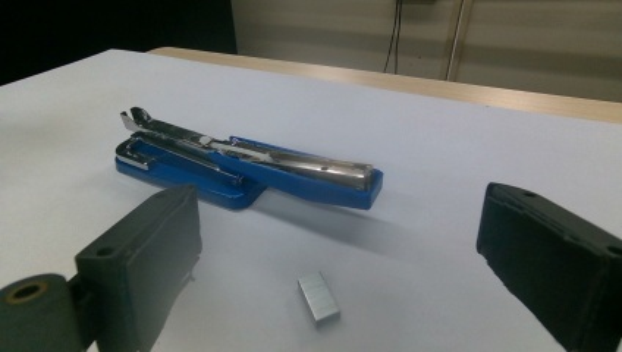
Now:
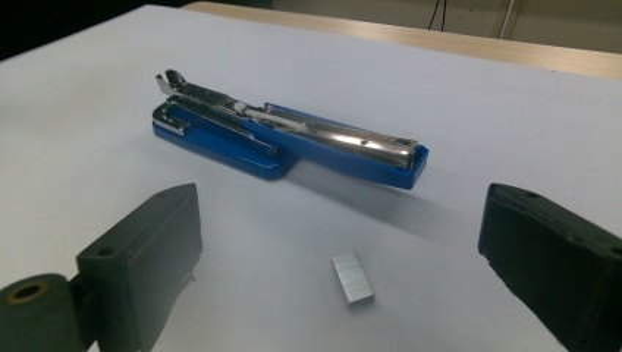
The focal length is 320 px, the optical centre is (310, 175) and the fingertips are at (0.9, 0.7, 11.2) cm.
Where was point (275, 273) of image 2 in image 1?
[241, 298]
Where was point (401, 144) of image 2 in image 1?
[358, 169]
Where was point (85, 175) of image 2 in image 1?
[39, 213]
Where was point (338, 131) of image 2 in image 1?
[300, 159]
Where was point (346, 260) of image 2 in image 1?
[312, 280]
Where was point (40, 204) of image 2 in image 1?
out of view
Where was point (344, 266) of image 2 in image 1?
[309, 285]
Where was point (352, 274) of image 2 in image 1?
[318, 293]
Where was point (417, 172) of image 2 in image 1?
[374, 193]
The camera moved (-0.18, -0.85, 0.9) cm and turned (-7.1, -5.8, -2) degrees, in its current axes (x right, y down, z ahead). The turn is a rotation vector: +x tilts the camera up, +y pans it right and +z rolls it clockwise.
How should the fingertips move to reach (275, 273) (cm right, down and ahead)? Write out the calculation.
Same point in image 1: (241, 298)
Lens distortion: small
Without the rotation = (241, 298) rotated by (7.1, 5.8, 2) degrees = (273, 251)
Parallax in y = 251 - 273 = -22 px
Pixels from centre = 251 - 175 = 76 px
Depth = (focal length · move down - pixels from centre · move ahead) / parallax = (320 · (-0.85) - 76 · 0.9) / (-22) = (-272 - 68.4) / (-22) = -340.4 / (-22) = 15.5 cm
Right of the camera = (x - centre x) · depth / focal length = (275 - 310) · 15.5 / 320 = -1.7 cm
Down from the camera = (y - centre y) · depth / focal length = (273 - 175) · 15.5 / 320 = 4.7 cm
Offset = (right, down, depth) - fingertips = (-1.7, 4.7, 15.5) - (0.9, 0.7, 11.2) = (-2.6, 4.0, 4.3) cm
Would closing now pinch that exact spot? no
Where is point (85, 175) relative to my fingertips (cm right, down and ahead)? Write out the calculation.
Same point in image 1: (39, 213)
Lens distortion: small
Without the rotation = (39, 213) rotated by (7.1, 5.8, 2) degrees = (91, 164)
Parallax in y = 164 - 175 = -11 px
Pixels from centre = 164 - 175 = -11 px
Depth = (focal length · move down - pixels from centre · move ahead) / parallax = (320 · (-0.85) - (-11) · 0.9) / (-11) = (-272 - (-9.9)) / (-11) = -262.1 / (-11) = 23.8 cm
Right of the camera ≈ -16.9 cm
Down from the camera ≈ 0.0 cm
Offset = (right, down, depth) - fingertips = (-16.9, 0.0, 23.8) - (0.9, 0.7, 11.2) = (-17.8, -0.7, 12.6) cm
Would closing now pinch that exact spot? no
